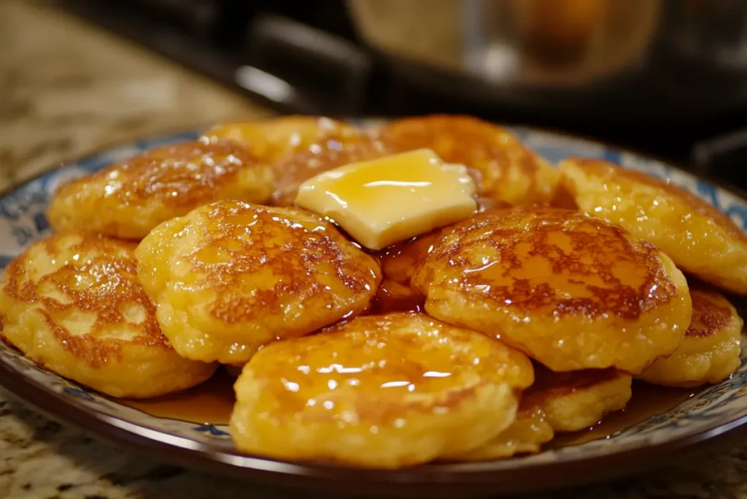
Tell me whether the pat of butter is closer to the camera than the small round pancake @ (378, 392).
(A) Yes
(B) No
B

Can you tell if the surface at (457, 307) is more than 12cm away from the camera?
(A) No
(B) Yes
B

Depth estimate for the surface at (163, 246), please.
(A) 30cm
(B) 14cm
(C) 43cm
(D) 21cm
A

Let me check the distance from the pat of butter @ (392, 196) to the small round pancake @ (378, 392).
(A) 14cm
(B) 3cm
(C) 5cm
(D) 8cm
D

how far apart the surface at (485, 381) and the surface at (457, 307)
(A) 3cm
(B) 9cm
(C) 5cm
A

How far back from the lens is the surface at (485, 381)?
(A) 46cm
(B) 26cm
B

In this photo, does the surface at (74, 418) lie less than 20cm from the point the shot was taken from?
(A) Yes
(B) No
B

